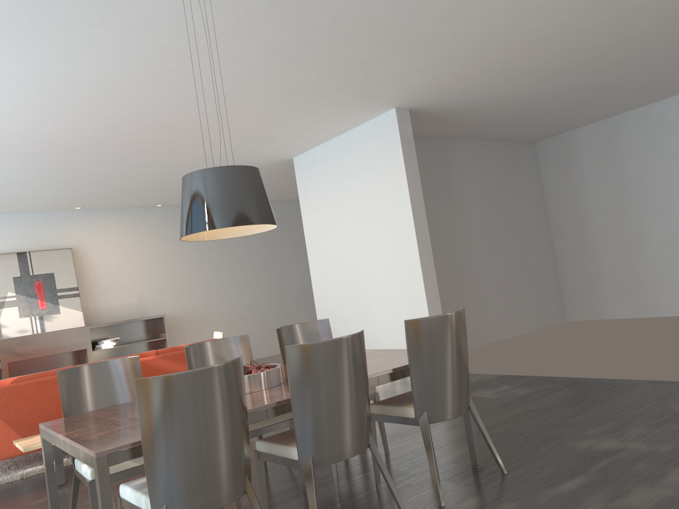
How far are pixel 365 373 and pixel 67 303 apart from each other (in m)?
7.99

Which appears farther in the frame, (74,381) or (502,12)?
(502,12)

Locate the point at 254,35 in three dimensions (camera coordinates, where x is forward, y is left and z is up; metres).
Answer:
(4.40, 0.63, 1.60)

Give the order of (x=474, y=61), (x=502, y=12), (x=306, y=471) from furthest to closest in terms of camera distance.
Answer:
(x=474, y=61)
(x=502, y=12)
(x=306, y=471)

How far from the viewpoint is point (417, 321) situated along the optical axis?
3178 millimetres

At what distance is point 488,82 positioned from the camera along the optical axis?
6433 mm

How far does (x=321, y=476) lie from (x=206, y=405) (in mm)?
1737

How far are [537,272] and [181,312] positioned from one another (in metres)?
6.37

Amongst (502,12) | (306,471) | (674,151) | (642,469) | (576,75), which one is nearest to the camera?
(306,471)

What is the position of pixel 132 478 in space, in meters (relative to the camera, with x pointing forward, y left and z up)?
(4.46, 1.57, -1.73)

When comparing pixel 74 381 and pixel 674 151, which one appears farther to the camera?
pixel 674 151

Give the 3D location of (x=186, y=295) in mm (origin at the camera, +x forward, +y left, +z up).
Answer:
(11007, 2861, -872)

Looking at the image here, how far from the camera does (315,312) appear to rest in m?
12.7

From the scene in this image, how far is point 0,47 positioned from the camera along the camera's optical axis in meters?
3.98

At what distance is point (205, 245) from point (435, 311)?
5.95 m

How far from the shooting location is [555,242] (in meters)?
10.1

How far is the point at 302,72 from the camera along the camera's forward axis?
17.4 feet

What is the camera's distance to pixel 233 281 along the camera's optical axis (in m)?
11.6

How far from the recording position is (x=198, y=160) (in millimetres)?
7916

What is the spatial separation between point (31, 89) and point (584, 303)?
28.1 ft

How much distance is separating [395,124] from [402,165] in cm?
48

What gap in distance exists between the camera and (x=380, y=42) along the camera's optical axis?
16.1 ft

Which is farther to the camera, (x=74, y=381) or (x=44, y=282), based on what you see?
(x=44, y=282)
